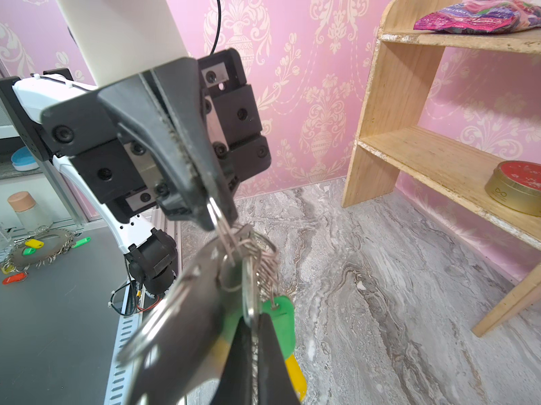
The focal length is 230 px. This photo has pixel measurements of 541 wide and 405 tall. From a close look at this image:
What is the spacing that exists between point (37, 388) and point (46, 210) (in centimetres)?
49.7

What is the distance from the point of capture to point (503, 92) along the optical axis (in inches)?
20.37

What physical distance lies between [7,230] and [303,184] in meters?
0.988

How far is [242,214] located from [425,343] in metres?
0.501

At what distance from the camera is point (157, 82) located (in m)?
0.089

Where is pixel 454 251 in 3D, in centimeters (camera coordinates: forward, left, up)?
(60.8, -45.8, -11.4)

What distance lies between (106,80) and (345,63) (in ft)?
2.464

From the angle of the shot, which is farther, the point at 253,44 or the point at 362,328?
the point at 253,44

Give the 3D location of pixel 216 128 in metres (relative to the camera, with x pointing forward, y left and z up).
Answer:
(0.119, 0.029, 0.037)

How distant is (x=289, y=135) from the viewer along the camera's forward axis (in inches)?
30.45

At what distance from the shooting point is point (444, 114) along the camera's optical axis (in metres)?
0.639

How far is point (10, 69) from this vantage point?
456 mm

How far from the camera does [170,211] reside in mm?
110

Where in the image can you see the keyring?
(173, 350)

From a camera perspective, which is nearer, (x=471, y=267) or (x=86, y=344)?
(x=86, y=344)

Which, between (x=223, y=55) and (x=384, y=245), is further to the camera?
(x=384, y=245)

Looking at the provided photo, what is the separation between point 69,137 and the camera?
9.5 centimetres

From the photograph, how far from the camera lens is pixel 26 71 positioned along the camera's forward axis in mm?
467
